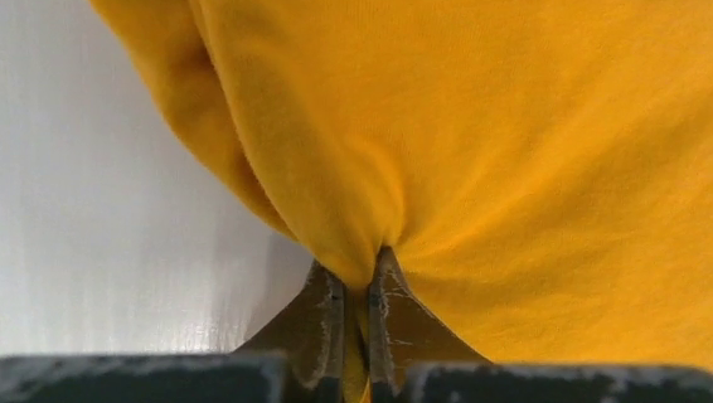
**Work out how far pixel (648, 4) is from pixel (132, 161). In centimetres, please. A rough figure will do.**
Approx. 14 centimetres

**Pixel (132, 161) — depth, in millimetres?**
Approx. 134 millimetres

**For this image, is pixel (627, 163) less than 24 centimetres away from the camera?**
Yep

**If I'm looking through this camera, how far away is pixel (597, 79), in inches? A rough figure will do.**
Approx. 6 inches

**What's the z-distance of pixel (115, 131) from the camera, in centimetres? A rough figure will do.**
Approx. 13 centimetres

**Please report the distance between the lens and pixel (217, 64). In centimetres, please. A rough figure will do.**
Approx. 11 centimetres

